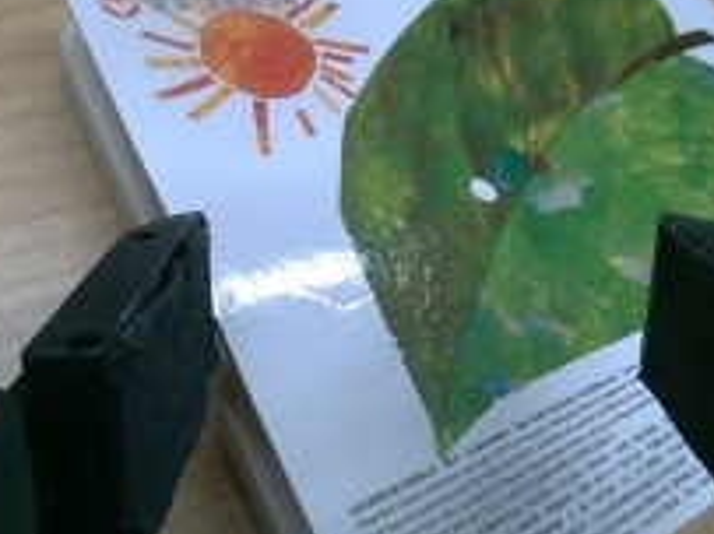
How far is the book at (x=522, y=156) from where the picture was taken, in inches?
about 6.0 inches
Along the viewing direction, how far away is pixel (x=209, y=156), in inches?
about 5.2 inches
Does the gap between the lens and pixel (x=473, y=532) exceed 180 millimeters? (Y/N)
N
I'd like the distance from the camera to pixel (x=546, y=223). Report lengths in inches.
about 5.6 inches
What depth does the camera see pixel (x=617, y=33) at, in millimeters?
about 189 millimeters
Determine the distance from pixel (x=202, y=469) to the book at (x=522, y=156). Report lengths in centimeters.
about 8.6 centimeters
